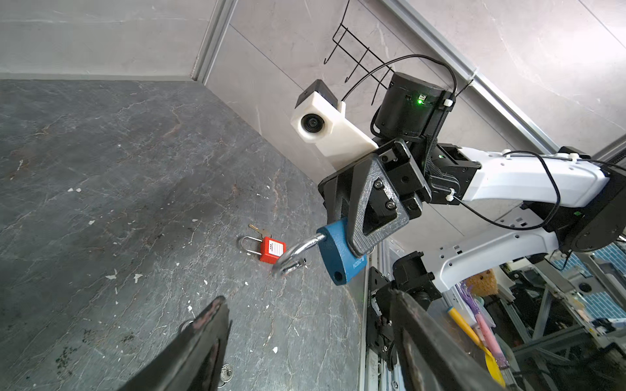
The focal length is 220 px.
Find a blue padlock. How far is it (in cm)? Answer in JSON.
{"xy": [344, 265], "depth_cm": 14.2}
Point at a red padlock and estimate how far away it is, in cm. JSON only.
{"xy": [272, 247], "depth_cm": 40.4}
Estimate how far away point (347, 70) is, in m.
0.624
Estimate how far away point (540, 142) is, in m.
0.552
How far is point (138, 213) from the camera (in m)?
0.319
